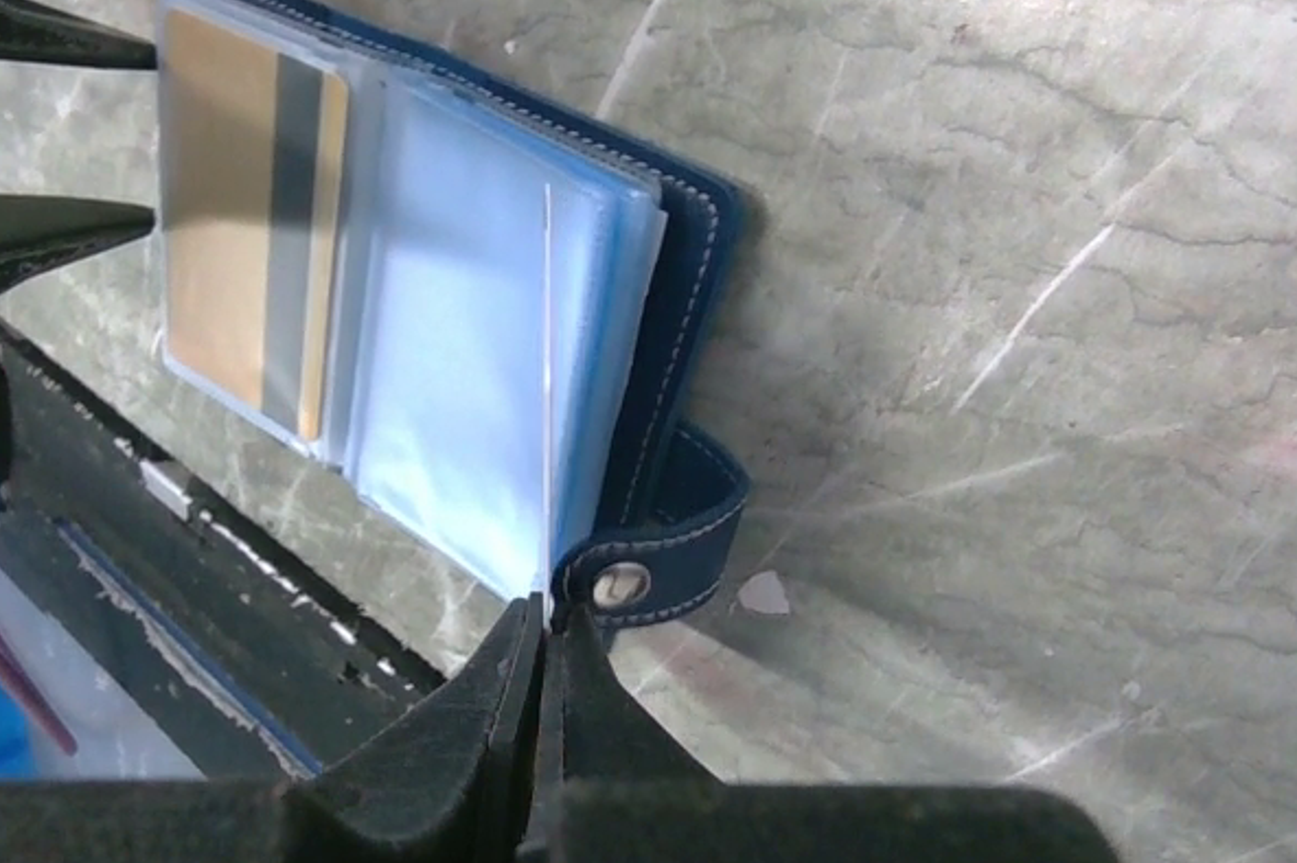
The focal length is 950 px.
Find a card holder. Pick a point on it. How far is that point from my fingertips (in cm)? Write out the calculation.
Where the fingertips would meet: pixel (547, 621), depth: about 14.9 cm
Card holder: pixel (570, 489), depth: about 16.6 cm
Ahead = object depth - fingertip depth = 16.6 - 14.9 = 1.7 cm
Right of the fingertips: about 0.3 cm
Down from the fingertips: about -2.1 cm
Total distance = sqrt(ahead^2 + right^2 + down^2) = sqrt(1.7^2 + 0.3^2 + (-2.1)^2) = 2.7 cm
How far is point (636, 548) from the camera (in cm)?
14.3
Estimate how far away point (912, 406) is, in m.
0.143
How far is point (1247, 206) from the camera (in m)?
0.110
